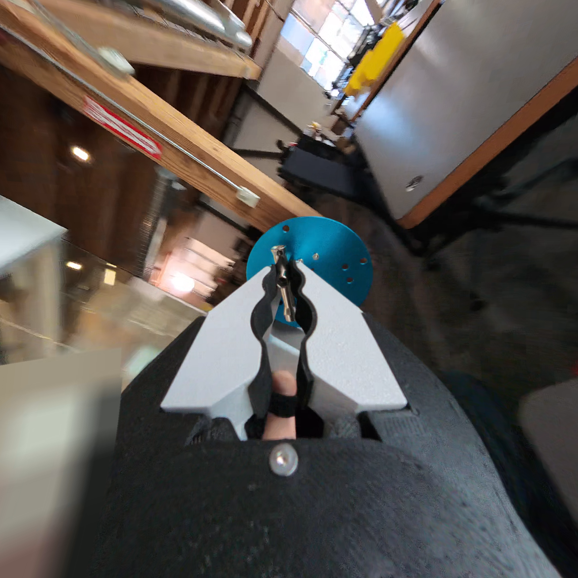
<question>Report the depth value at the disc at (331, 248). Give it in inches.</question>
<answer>5.8 in.</answer>
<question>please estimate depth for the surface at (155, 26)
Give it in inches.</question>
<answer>109.0 in.</answer>
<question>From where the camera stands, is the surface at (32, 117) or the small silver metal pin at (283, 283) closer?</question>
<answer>The small silver metal pin at (283, 283).</answer>
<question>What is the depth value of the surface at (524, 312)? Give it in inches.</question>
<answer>35.2 in.</answer>
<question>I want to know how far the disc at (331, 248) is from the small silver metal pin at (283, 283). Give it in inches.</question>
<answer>1.4 in.</answer>
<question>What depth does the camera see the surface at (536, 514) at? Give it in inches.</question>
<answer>13.8 in.</answer>
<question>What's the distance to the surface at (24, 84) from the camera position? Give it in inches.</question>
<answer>83.0 in.</answer>
